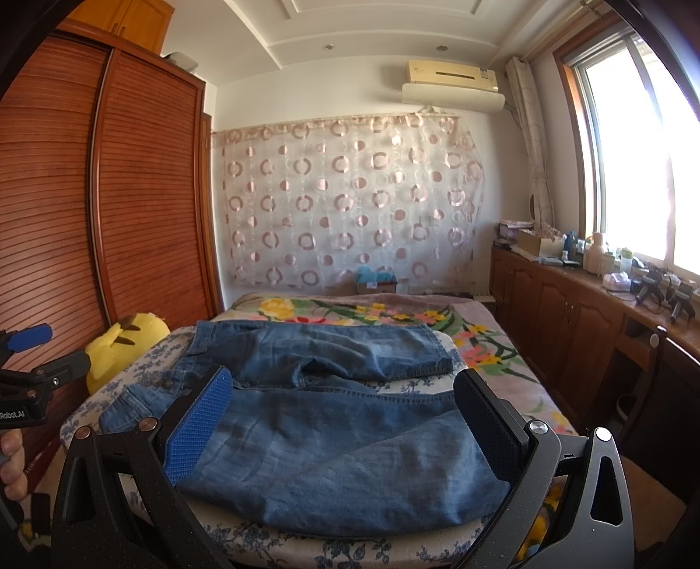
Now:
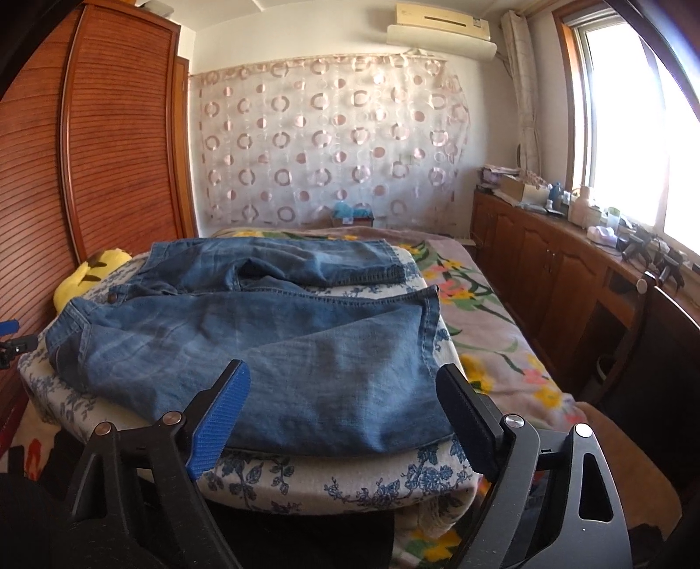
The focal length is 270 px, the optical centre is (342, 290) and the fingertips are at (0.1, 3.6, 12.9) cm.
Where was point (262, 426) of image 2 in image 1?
[369, 519]
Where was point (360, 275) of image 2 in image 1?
[415, 370]
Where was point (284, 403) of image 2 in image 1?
[382, 499]
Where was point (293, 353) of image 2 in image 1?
[382, 457]
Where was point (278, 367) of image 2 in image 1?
[372, 470]
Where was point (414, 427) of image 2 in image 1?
[481, 504]
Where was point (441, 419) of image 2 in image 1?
[499, 496]
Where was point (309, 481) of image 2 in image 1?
[404, 551]
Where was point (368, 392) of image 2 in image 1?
[448, 484]
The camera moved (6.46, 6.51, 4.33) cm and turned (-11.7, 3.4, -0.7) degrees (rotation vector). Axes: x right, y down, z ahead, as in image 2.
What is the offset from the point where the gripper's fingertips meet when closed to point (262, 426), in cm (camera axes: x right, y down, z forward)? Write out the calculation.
In image 1: (369, 519)
Lens distortion: too large to triangulate
Depth by eye ≈ 16.3 cm
Right of the camera ≈ -5.5 cm
Down from the camera ≈ 9.4 cm
From the fingertips = (right, down, depth) − fingertips = (-5.5, 9.4, 16.3) − (0.1, 3.6, 12.9) = (-5.6, 5.8, 3.4) cm
Between the fingers? no
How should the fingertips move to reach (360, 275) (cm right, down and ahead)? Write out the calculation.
In image 1: (415, 370)
Lens distortion: too large to triangulate
Depth by eye ≈ 39.1 cm
Right of the camera = (x − centre x) × depth ÷ focal length = (360 − 342) × 39.1 ÷ 270 = 2.6 cm
Down from the camera = (y − centre y) × depth ÷ focal length = (275 − 290) × 39.1 ÷ 270 = -2.2 cm
From the fingertips = (right, down, depth) − fingertips = (2.6, -2.2, 39.1) − (0.1, 3.6, 12.9) = (2.5, -5.8, 26.2) cm
Between the fingers? no
